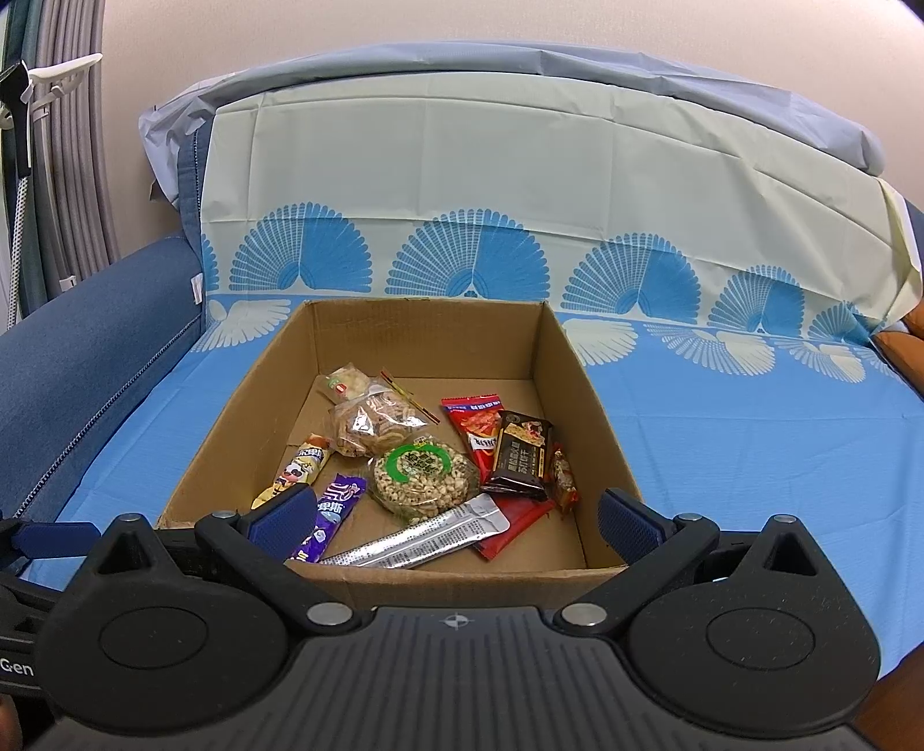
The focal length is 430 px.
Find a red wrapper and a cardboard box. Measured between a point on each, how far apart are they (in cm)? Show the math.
Red wrapper: pixel (514, 523), depth ≈ 32.6 cm
Cardboard box: pixel (583, 415), depth ≈ 34.0 cm
Gap across the image ≈ 10.1 cm
Depth gap = 34.0 − 32.6 = 1.4 cm
Total distance = √(gap across the image² + depth gap²) = √(10.1² + 1.4²) = 10.2 cm
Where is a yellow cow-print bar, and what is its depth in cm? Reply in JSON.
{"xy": [298, 470], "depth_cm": 35.4}
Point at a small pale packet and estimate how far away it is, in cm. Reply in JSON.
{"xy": [347, 382], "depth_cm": 46.4}
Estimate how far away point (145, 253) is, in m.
0.594
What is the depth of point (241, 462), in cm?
31.2
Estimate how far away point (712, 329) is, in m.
0.731
